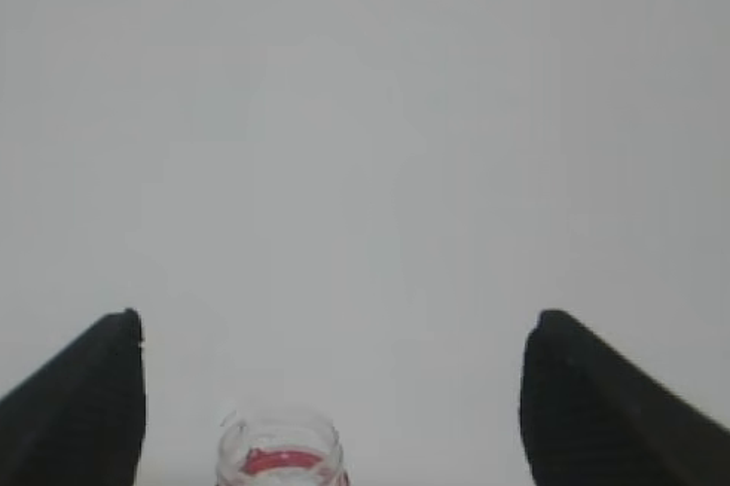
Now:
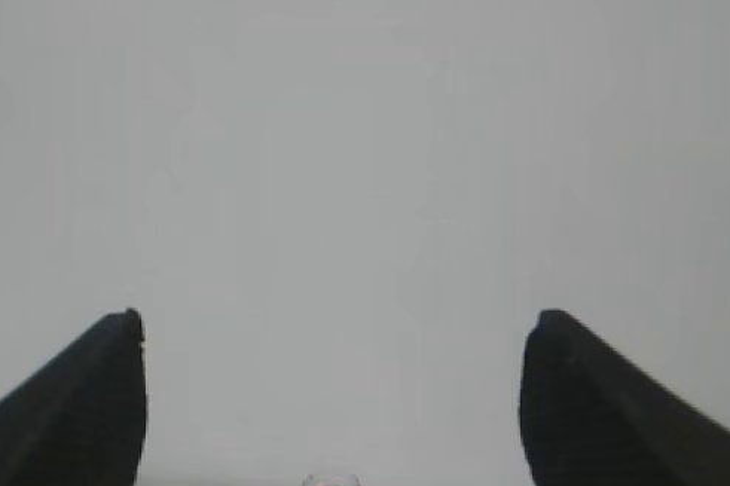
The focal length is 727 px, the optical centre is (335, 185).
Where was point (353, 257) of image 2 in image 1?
[331, 153]
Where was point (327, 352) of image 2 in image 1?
[297, 292]
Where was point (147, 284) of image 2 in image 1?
[45, 200]
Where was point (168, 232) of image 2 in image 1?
[72, 123]
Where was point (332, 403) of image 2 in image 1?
[304, 364]
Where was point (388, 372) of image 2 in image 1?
[382, 317]
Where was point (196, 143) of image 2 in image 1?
out of view
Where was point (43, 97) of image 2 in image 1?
out of view
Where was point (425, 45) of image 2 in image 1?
out of view
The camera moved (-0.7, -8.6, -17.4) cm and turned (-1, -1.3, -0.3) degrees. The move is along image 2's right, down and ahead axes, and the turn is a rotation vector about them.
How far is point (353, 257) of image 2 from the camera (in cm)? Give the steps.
Match in image 1: (331, 153)
Lens distortion: small
Without the rotation = (331, 153) rotated by (1, 1.3, 0.3) degrees = (348, 140)
Shift in y = 140 - 257 = -117 px
Pixels from centre = 140 - 185 = -45 px
Depth = (focal length * move down - pixels from centre * move ahead) / shift = (727 * (-8.6) - (-45) * (-17.4)) / (-117) = (-6252.2 - 783) / (-117) = -7035.2 / (-117) = 60.1 cm
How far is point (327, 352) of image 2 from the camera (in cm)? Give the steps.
Match in image 1: (297, 292)
Lens distortion: small
Without the rotation = (297, 292) rotated by (1, 1.3, 0.3) degrees = (313, 279)
Shift in y = 279 - 352 = -73 px
Pixels from centre = 279 - 185 = 94 px
Depth = (focal length * move down - pixels from centre * move ahead) / shift = (727 * (-8.6) - 94 * (-17.4)) / (-73) = (-6252.2 - (-1635.6)) / (-73) = -4616.6 / (-73) = 63.2 cm
